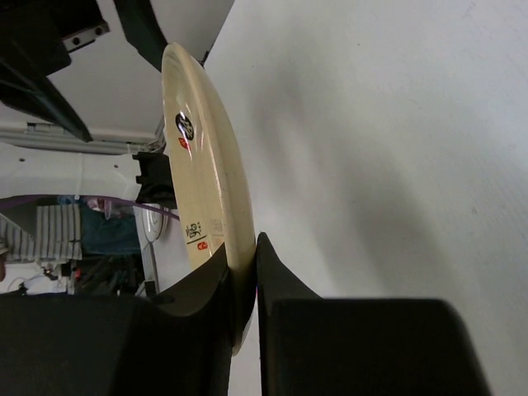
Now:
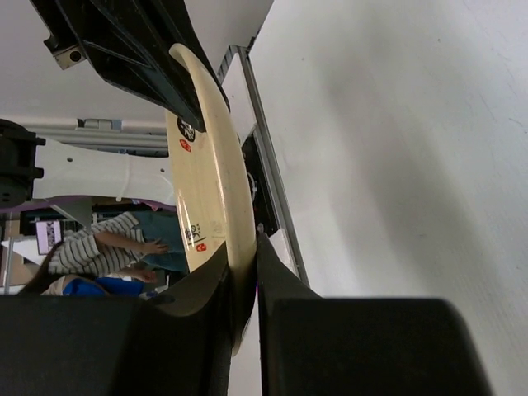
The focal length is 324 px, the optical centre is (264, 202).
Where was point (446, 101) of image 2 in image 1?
[365, 90]
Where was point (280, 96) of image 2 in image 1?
[233, 100]
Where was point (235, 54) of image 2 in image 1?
hidden
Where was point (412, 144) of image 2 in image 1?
[342, 127]
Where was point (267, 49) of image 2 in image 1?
[221, 60]
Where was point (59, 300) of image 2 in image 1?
on the gripper
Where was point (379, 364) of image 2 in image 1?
on the gripper
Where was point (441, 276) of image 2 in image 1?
[369, 231]
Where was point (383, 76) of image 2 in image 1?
[318, 75]
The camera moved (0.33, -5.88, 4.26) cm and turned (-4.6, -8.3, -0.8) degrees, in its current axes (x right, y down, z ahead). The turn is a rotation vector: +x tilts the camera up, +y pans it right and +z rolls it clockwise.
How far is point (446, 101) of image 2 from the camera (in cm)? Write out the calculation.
Same point in image 1: (365, 90)
Lens distortion: small
Corrected for the turn = (365, 90) rotated by (4.6, 8.3, 0.8) degrees = (426, 54)
Shift in y = 54 − 101 = -47 px
Pixels from centre = 54 − 202 = -148 px
Depth = (focal length × move down − pixels from centre × move ahead) / shift = (324 × (-5.88) − (-148) × 4.26) / (-47) = (-1905.12 − (-630.48)) / (-47) = -1274.64 / (-47) = 27.1 cm
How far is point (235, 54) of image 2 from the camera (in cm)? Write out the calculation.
Same point in image 1: hidden, so can't triangulate
Estimated depth ≈ 67.3 cm
